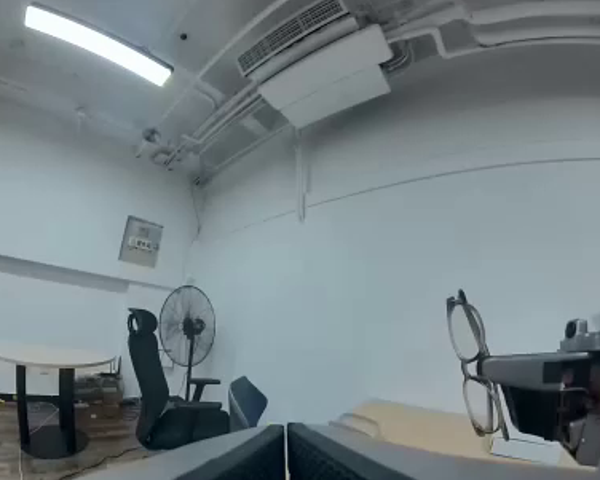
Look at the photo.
What's the distance from my viewpoint to the office chair located at (153, 377)?
A) 0.68 metres B) 0.42 metres C) 1.12 metres
C
Does pixel (190, 267) appear closer to the camera than the fan located at (184, 324) in this picture?
A) Yes B) No
B
Work out how far pixel (98, 142) is from the camera's viewpoint.
A) 2.33 metres B) 0.70 metres C) 0.38 metres D) 1.27 metres
A
What depth does the camera see pixel (201, 311) at?
A) 3.95 metres B) 2.09 metres
B
How far does pixel (171, 377) sit from the office chair located at (153, 377)?
A) 1.71 metres B) 0.97 metres
A
Check whether the distance from the camera to pixel (171, 377) exceeds 1 metre.
A) Yes B) No
A
